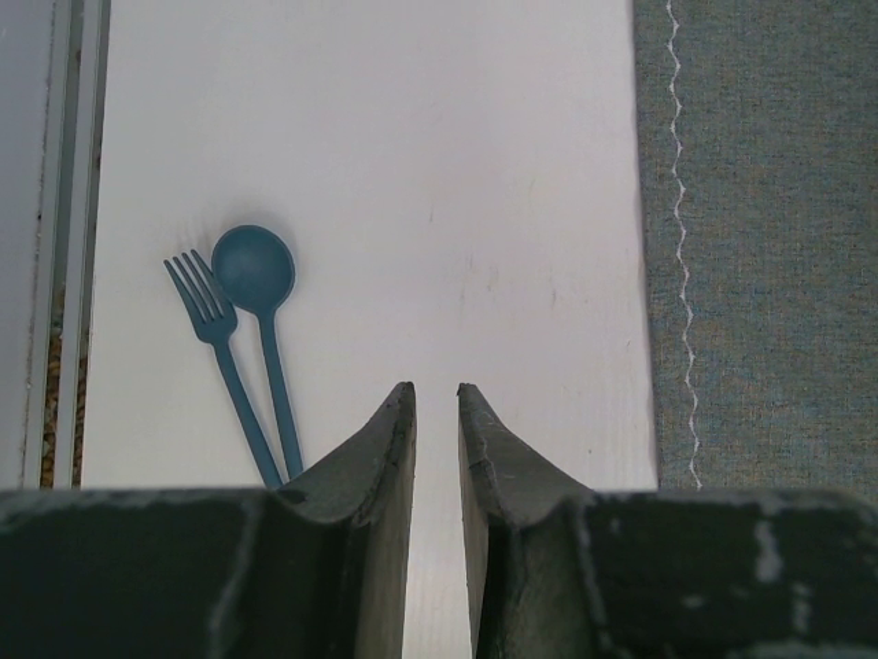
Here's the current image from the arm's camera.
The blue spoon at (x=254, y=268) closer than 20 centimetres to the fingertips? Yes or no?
yes
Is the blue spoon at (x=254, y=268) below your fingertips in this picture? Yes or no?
no
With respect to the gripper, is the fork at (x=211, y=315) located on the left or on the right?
left
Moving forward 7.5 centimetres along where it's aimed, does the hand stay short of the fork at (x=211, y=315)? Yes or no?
yes
